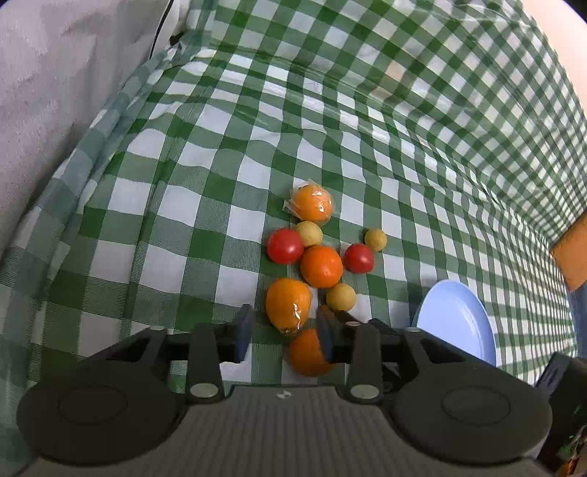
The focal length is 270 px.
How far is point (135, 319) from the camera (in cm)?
16.5
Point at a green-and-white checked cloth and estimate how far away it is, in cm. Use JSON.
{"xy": [439, 120], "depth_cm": 45.3}
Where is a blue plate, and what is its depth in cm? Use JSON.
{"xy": [451, 313], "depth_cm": 30.4}
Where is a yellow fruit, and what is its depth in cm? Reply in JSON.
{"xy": [341, 297], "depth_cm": 23.3}
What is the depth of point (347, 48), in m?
0.358
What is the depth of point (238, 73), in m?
0.336
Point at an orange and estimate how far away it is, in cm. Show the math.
Position in the image: (321, 265)
Endpoints: (300, 266), (342, 266)
Apparent span = 342 - 300 = 42 px
Physical span ≈ 3.8 cm
Distance from the camera = focal length · physical span / apparent span = 270 · 3.8 / 42 = 24.4 cm
